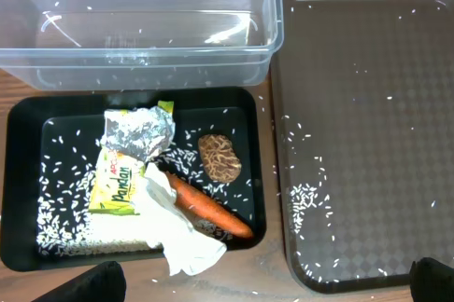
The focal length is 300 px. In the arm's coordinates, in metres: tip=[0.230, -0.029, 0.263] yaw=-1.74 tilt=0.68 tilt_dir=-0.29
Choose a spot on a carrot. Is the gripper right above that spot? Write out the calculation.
Carrot: at (194, 201)
Where the gripper would land: (245, 246)
Offset right in the image ≈ -0.057 m
Offset up in the image ≈ 0.048 m
Image right, in the arm's axes = (cos(yaw), sin(yaw)) = (cos(-1.74), sin(-1.74)) = (-0.168, -0.986)
Image up, in the arm's axes = (-sin(yaw), cos(yaw)) = (0.986, -0.168)
Move = offset right · image right + offset up · image up = -0.057 · (-0.168, -0.986) + 0.048 · (0.986, -0.168) = (0.057, 0.048) m
New position = tip + move = (0.230, -0.029) + (0.057, 0.048) = (0.287, 0.019) m
Distance to move = √(0.057² + 0.048²) = 0.075 m
Lined up (within 0.02 m)? 0.075 ≥ 0.02, so no
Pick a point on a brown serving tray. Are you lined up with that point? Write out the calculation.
Brown serving tray: at (385, 107)
Where the gripper would land: (245, 246)
Offset right in the image ≈ 0.183 m
Offset up in the image ≈ 0.180 m
Image right, in the arm's axes = (cos(yaw), sin(yaw)) = (cos(-1.74), sin(-1.74)) = (-0.168, -0.986)
Image up, in the arm's axes = (-sin(yaw), cos(yaw)) = (0.986, -0.168)
Move = offset right · image right + offset up · image up = 0.183 · (-0.168, -0.986) + 0.180 · (0.986, -0.168) = (0.147, -0.211) m
New position = tip + move = (0.230, -0.029) + (0.147, -0.211) = (0.377, -0.240) m
Distance to move = √(0.147² + (-0.211)²) = 0.257 m
Lined up (within 0.02 m)? 0.257 ≥ 0.02, so no
